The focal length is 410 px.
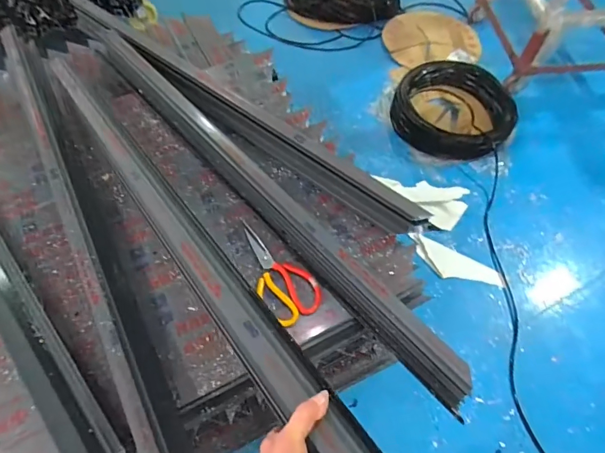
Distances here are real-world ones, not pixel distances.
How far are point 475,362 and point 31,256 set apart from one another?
3.878 ft

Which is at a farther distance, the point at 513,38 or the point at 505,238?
the point at 513,38

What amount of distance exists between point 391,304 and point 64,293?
560mm

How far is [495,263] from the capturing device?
4.579 feet

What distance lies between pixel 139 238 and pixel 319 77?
4.463ft

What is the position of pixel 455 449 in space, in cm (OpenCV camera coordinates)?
(41.2, 60.0, 111.3)

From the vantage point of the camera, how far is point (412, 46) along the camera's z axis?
1.96 meters

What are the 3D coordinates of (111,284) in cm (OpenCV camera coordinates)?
(-32.8, 10.0, 70.9)

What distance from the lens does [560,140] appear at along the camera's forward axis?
5.351 feet

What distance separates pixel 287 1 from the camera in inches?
83.39

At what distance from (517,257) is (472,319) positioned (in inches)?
11.63

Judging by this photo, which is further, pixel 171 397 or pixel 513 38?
pixel 513 38

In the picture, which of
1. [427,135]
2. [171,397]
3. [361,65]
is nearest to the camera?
[171,397]

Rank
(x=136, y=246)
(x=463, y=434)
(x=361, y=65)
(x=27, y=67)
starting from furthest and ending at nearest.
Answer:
1. (x=361, y=65)
2. (x=463, y=434)
3. (x=27, y=67)
4. (x=136, y=246)

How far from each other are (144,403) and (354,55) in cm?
177.9

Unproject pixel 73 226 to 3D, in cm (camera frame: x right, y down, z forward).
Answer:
(-39.0, 0.0, 70.5)

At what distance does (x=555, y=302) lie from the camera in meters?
1.33

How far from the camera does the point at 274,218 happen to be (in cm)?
78.4

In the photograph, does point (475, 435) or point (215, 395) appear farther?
point (475, 435)

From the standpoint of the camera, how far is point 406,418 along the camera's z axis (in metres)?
1.14

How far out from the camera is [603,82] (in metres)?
1.78

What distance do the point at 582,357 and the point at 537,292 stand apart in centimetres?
22.2

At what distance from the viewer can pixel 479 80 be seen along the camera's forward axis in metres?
1.67
